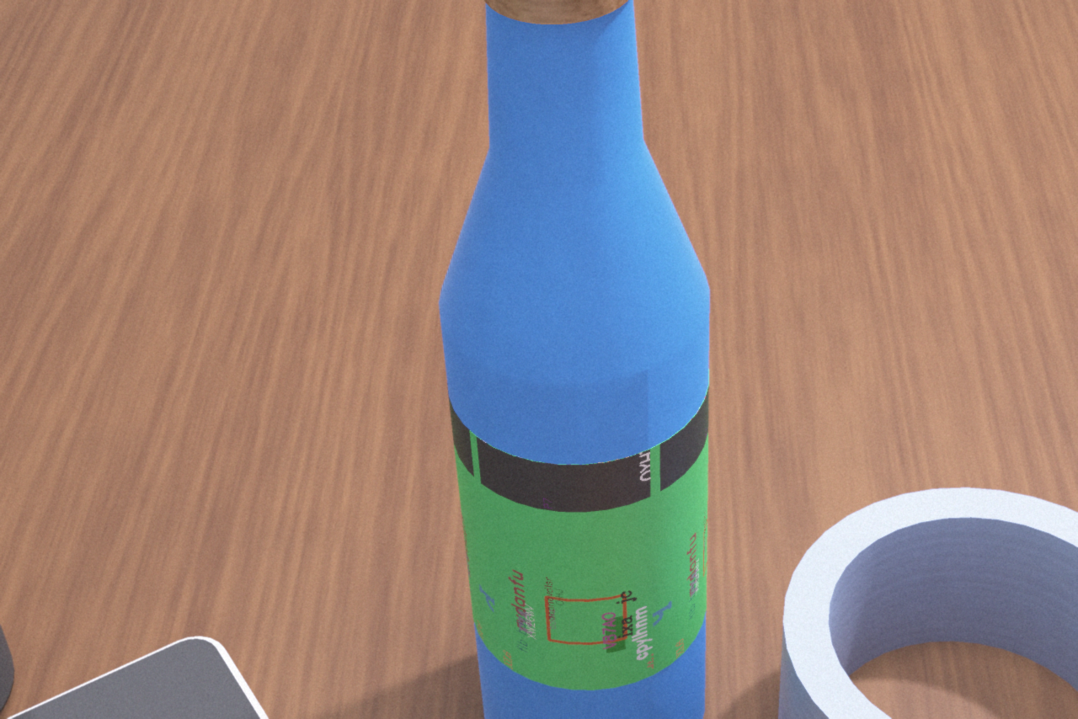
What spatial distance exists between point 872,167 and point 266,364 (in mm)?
241

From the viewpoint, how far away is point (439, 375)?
593 millimetres

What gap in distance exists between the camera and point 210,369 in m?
0.601

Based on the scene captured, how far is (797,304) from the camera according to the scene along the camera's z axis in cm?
61.2

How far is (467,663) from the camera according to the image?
49.6 cm

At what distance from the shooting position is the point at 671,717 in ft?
1.487

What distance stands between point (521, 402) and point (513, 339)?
0.049ft

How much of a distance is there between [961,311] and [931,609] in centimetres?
15.0

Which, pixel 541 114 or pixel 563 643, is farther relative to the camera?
pixel 563 643

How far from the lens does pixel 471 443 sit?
400 mm

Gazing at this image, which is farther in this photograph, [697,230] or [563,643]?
[697,230]

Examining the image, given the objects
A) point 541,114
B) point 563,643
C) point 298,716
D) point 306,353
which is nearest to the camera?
point 541,114

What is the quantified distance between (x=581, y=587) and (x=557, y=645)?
2.2cm

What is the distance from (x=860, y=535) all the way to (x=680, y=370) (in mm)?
101

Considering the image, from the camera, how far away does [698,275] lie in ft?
1.273

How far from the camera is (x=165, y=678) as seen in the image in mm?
487

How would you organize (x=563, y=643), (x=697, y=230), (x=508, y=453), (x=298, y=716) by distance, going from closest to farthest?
(x=508, y=453), (x=563, y=643), (x=298, y=716), (x=697, y=230)

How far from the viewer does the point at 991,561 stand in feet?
1.546

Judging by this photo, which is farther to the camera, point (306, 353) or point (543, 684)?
point (306, 353)

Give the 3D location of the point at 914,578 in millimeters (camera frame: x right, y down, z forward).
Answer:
(100, 58, 475)

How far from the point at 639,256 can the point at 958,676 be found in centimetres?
18.3

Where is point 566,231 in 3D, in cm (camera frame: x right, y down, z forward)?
(0.6, -2.6, 36.1)

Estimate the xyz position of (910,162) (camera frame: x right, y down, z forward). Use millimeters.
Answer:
(140, -74, 674)
